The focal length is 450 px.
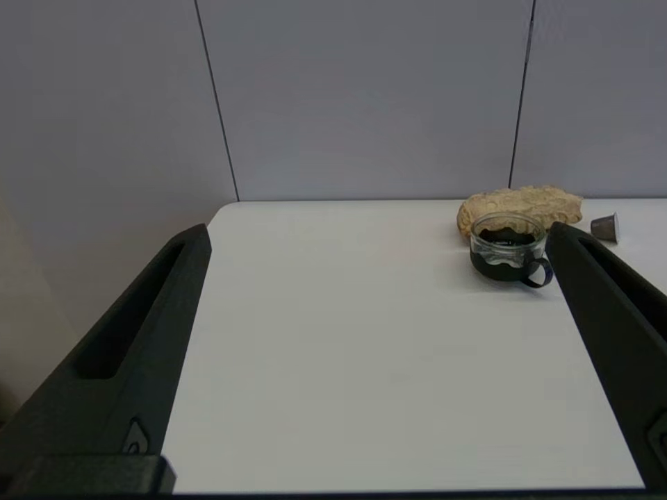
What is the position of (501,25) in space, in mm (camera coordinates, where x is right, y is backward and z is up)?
(198, -521, 265)

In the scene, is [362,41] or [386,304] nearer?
[386,304]

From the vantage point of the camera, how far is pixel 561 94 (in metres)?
0.553

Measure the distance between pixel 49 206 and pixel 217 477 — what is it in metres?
0.638

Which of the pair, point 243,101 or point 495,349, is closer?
point 495,349

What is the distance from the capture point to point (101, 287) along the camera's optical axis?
0.855 metres

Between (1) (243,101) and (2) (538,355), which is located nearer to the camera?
(2) (538,355)

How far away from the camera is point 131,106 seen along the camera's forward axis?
646 millimetres

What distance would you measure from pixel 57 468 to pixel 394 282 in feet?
1.471

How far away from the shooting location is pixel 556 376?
14.37 inches

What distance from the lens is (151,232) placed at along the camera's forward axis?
764 millimetres

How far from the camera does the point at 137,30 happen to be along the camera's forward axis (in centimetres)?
58.7

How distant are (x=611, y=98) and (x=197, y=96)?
0.541 m

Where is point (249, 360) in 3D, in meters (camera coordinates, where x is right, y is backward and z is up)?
(-0.077, -0.417, -0.103)

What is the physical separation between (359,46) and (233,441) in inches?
18.36

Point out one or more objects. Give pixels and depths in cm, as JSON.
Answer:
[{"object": "bread", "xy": [519, 205], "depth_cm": 52.3}]

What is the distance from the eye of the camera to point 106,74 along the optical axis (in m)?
0.626

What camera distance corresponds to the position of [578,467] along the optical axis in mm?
298
